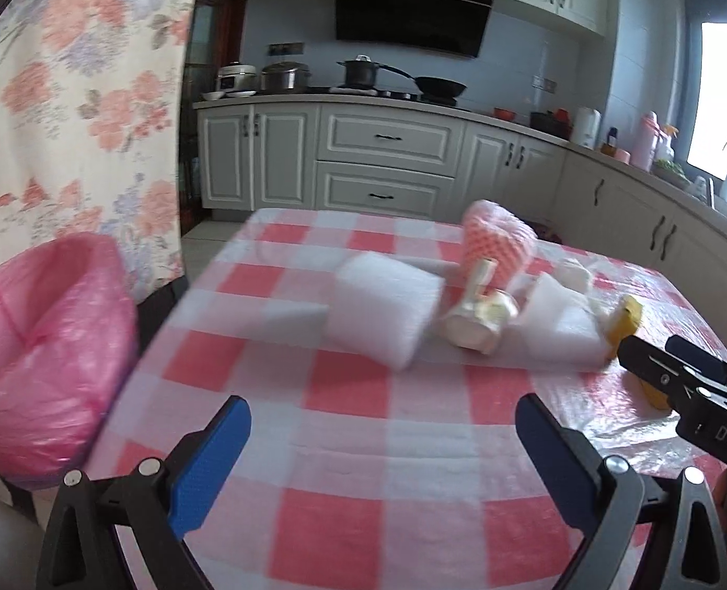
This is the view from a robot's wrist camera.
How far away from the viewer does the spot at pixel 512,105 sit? approx. 1695 mm
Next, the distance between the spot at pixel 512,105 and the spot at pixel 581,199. approx. 925 mm
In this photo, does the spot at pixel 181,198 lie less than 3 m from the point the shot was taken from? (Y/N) Y
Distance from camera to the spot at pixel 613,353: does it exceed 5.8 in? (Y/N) Y
